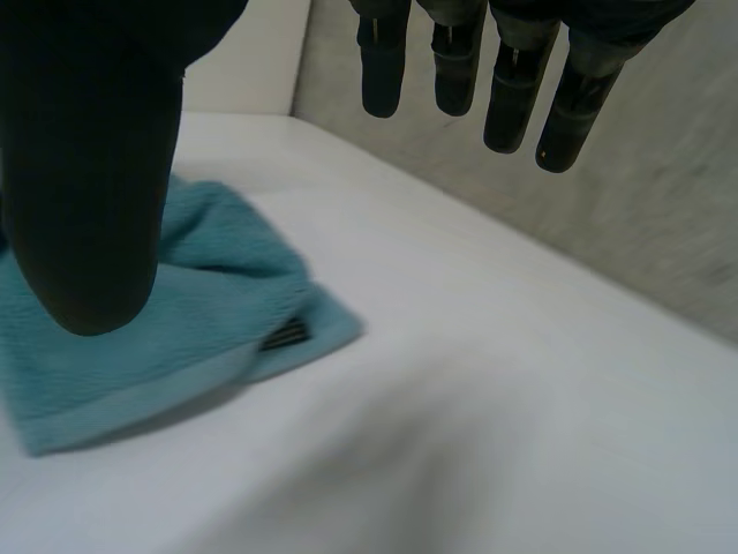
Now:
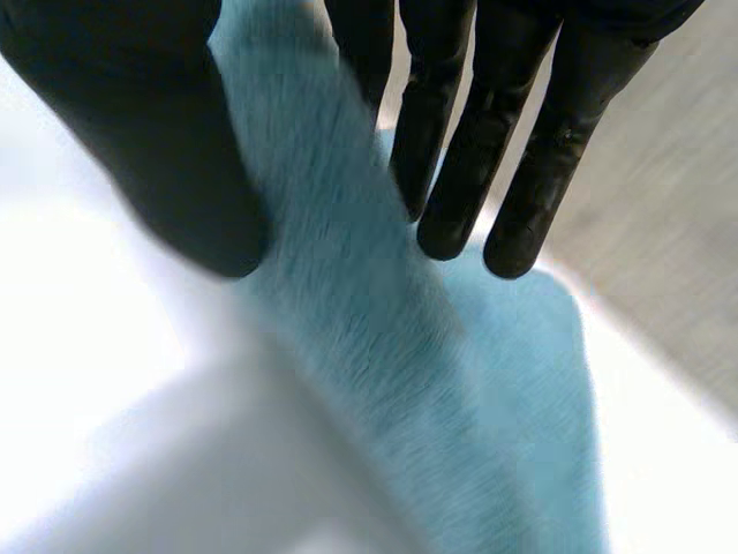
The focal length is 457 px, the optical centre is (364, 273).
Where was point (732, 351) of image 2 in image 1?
out of view
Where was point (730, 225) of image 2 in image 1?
out of view
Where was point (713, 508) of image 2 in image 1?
out of view
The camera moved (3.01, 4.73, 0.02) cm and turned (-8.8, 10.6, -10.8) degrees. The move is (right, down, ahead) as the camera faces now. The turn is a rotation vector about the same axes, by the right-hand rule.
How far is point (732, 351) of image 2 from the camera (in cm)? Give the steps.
Match in image 1: out of view, so can't triangulate
Estimated depth ~ 54.0 cm
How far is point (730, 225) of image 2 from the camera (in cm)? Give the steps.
Match in image 1: out of view, so can't triangulate
Estimated depth ~ 51.6 cm
